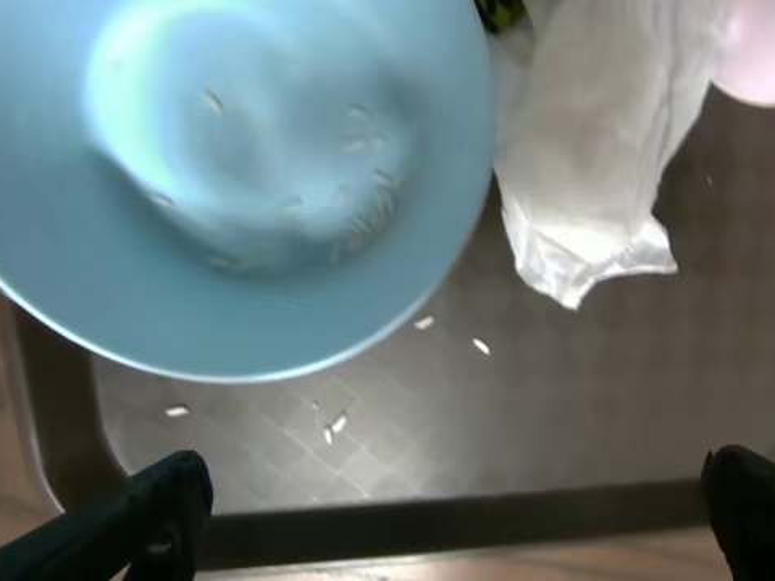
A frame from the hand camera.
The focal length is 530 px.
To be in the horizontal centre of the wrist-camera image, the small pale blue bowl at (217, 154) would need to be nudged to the right.
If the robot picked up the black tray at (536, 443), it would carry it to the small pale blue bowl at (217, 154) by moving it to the left in the frame.
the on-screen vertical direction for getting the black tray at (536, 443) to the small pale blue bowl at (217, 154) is up
